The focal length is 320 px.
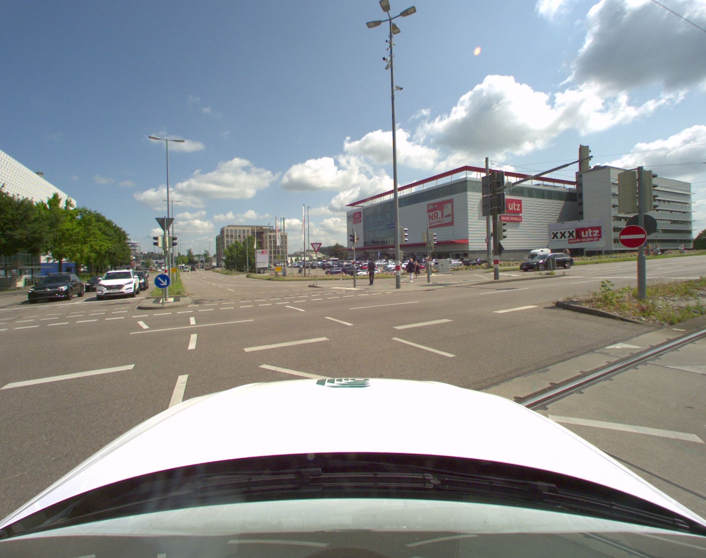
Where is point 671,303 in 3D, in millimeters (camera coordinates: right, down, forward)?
(7512, 546, 8101)

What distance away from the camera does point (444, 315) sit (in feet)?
27.0

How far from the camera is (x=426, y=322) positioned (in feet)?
24.3

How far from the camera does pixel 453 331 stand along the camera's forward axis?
21.1ft

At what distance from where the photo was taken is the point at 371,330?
272 inches

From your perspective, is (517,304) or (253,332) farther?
(517,304)

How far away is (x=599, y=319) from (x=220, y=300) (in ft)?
45.8

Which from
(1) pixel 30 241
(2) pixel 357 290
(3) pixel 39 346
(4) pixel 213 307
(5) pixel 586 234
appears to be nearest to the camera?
(3) pixel 39 346

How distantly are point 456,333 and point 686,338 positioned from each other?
346cm

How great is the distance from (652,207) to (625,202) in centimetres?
57

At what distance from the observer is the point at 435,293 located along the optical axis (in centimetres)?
1366

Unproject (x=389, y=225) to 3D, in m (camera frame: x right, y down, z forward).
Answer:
(1.92, -2.86, 17.50)

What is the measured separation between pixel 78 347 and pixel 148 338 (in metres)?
1.25

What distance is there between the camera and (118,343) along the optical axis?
22.1 ft

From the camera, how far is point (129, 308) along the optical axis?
508 inches

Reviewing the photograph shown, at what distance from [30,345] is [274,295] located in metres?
9.91

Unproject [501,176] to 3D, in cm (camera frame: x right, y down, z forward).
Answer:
(850, -587, 1866)

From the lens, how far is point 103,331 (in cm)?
825

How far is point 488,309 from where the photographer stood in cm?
884

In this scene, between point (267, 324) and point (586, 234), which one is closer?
point (267, 324)

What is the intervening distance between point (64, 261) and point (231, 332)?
6349 cm

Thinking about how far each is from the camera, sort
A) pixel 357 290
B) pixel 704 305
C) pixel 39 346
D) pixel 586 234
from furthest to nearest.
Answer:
pixel 586 234 → pixel 357 290 → pixel 704 305 → pixel 39 346

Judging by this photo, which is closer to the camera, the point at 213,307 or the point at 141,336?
the point at 141,336
